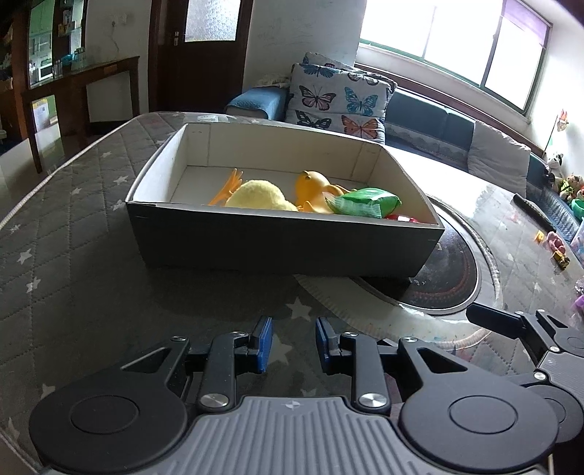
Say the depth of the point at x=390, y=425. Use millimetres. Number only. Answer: 52
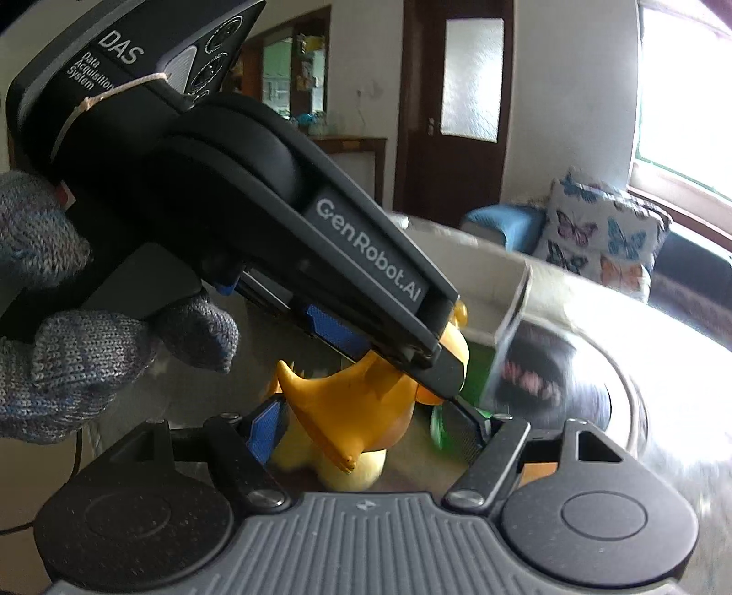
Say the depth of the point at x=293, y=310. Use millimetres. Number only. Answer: 146
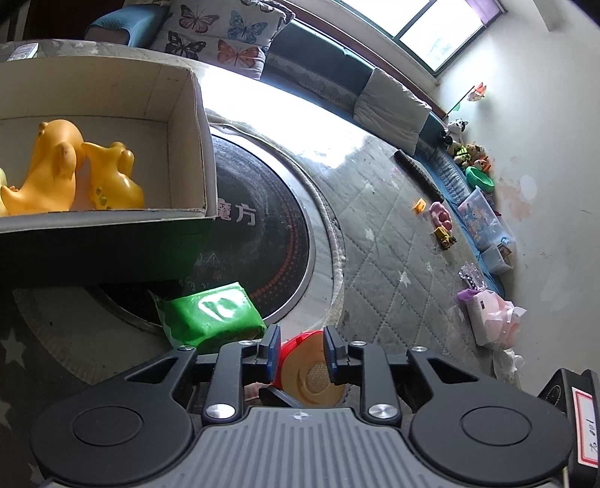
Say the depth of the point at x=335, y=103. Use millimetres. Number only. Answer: 1614
